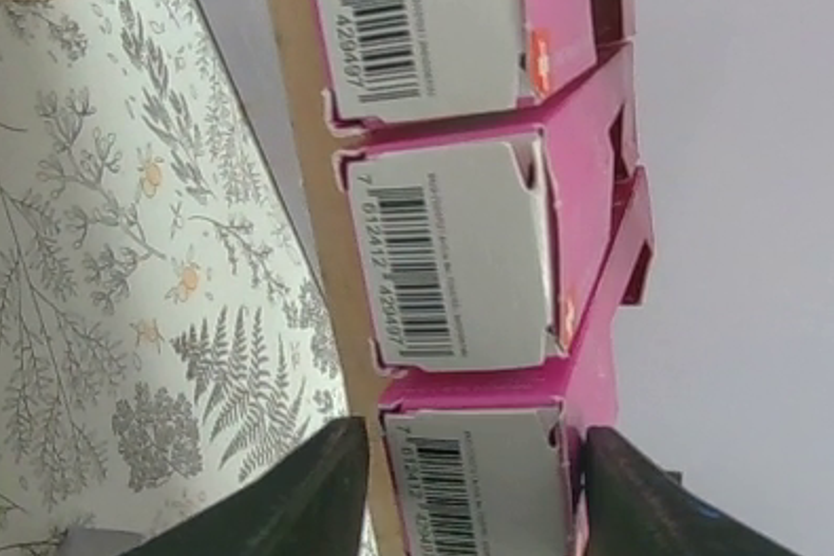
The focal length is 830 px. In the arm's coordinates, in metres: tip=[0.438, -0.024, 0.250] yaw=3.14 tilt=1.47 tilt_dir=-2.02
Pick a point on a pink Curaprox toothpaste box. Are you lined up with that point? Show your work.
Pink Curaprox toothpaste box: at (484, 447)
Spot straight below the gripper: left of the picture
Gap right in the picture: about -0.016 m, after correcting for the viewing angle (in raw pixels, the point is right of the landing spot)
Gap up in the picture: about -0.002 m
Picture right, in the arm's axes = (cos(yaw), sin(yaw)) = (cos(3.14), sin(3.14)) = (-1.000, 0.002)
Picture up, in the arm's axes = (-sin(yaw), cos(yaw)) = (-0.002, -1.000)
Move = gap right * picture right + gap up * picture up = -0.016 * (-1.000, 0.002) + (-0.002) * (-0.002, -1.000) = (0.016, 0.002) m
Target = tip + move = (0.438, -0.024) + (0.016, 0.002) = (0.454, -0.022) m
Length of the move = sqrt(0.016^2 + 0.002^2) = 0.016 m
Lined up (within 0.02 m)? 0.016 < 0.02, so yes
